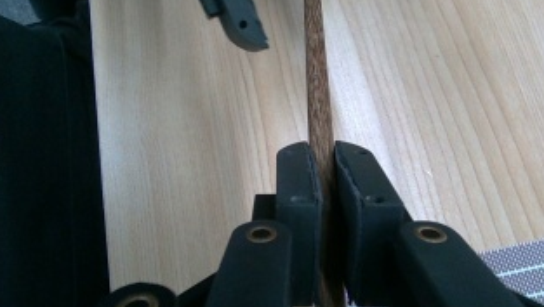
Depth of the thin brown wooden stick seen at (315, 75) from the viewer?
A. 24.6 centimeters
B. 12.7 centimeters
B
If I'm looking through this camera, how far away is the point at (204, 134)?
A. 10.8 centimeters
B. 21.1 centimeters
B
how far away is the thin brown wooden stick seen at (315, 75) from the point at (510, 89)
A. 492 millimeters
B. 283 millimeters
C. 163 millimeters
C
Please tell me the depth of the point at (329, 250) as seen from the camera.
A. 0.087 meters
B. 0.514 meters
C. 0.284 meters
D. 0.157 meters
A
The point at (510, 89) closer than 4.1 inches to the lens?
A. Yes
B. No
B
